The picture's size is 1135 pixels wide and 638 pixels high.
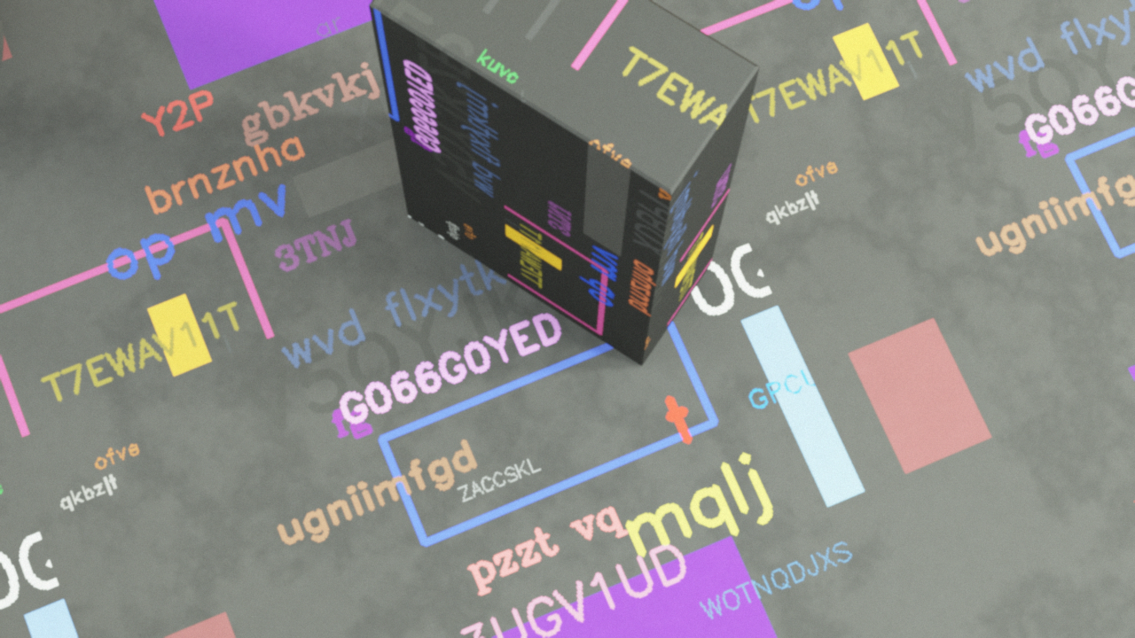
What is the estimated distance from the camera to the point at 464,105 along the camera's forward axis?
0.57 m

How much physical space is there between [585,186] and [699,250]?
9.1cm

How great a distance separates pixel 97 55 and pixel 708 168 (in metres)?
0.25

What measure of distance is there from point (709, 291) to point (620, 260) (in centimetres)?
10.0

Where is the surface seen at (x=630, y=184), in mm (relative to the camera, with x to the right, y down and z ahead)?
(16, -34, 548)

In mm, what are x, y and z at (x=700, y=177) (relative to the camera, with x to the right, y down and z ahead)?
(34, -36, 565)

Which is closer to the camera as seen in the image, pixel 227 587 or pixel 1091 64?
pixel 227 587

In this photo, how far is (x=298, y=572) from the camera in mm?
677

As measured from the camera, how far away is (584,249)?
62.1 centimetres

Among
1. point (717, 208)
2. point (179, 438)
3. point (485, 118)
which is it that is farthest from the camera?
point (179, 438)

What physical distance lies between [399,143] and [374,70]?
0.09 m

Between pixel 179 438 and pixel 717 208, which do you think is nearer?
pixel 717 208

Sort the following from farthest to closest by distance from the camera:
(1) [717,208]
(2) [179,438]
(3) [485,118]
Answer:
(2) [179,438], (1) [717,208], (3) [485,118]

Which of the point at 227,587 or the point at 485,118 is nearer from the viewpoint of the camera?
the point at 485,118

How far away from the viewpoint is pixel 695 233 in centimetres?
62.2

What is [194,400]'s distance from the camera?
0.69 m

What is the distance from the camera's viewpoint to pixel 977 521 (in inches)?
26.92

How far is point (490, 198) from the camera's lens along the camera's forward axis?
2.078ft

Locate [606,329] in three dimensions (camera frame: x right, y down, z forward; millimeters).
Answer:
(12, 3, 682)

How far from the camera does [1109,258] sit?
0.71m

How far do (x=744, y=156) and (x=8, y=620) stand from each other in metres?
0.28

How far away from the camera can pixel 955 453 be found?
69.0cm

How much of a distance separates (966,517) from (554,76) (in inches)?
8.91
